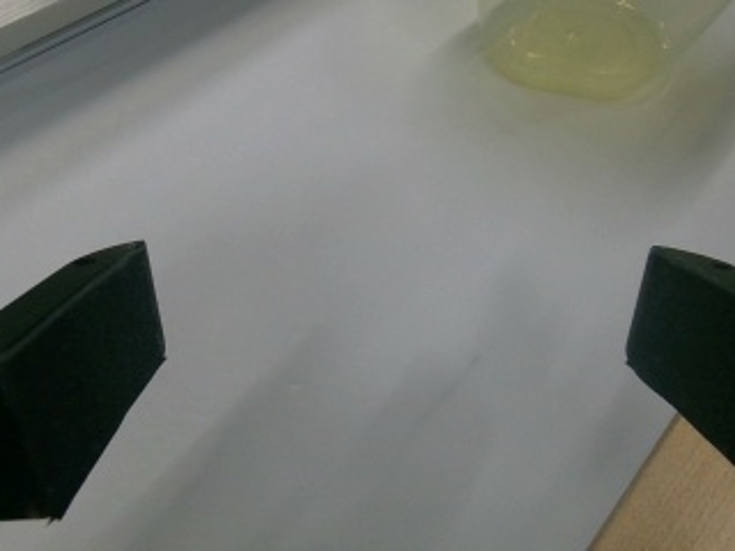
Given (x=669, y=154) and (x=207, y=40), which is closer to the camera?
(x=669, y=154)

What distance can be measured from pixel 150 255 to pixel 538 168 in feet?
0.420

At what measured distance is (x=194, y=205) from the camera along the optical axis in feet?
0.521

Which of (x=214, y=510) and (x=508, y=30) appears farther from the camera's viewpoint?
(x=508, y=30)

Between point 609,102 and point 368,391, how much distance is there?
0.470 feet

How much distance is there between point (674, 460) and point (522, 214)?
78mm

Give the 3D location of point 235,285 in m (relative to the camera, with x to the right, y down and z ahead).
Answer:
(-0.038, 0.003, 0.143)

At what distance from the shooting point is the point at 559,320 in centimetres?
13.9

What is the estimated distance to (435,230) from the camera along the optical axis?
15.4cm

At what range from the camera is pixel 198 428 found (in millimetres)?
122

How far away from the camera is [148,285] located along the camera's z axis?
88mm

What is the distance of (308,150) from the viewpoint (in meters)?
0.172

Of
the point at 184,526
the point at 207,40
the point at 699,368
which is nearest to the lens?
the point at 699,368

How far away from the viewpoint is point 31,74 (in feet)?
0.629

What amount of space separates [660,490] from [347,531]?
74mm

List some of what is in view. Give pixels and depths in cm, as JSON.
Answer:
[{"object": "tub", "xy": [579, 47], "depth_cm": 20.3}]

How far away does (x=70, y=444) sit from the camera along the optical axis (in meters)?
0.069

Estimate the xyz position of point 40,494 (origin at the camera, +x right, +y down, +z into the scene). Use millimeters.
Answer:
(-43, 29, 64)
